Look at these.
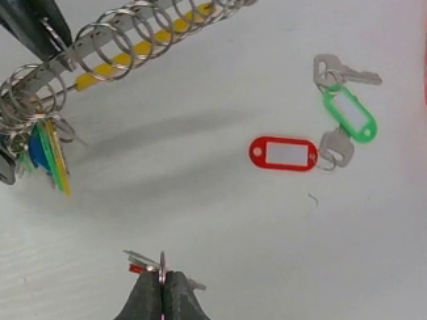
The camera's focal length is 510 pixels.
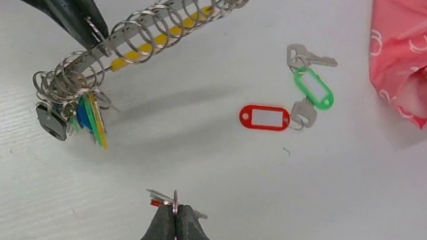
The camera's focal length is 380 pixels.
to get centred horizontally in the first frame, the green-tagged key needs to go left.
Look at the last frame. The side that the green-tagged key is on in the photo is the right.
